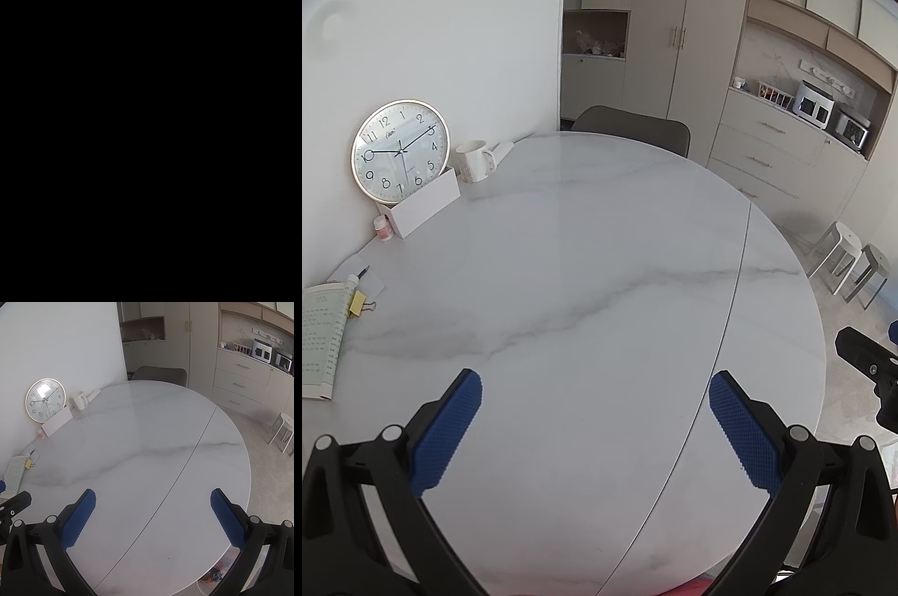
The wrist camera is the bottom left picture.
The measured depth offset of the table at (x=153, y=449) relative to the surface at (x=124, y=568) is 0.25 metres.
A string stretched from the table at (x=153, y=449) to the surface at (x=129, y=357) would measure 2.46 metres.
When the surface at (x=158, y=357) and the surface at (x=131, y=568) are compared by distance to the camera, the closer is the surface at (x=131, y=568).
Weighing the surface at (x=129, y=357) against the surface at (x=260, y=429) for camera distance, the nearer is the surface at (x=260, y=429).
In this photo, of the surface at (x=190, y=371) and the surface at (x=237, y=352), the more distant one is the surface at (x=190, y=371).
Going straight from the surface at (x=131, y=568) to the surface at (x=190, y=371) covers 2.28 metres.
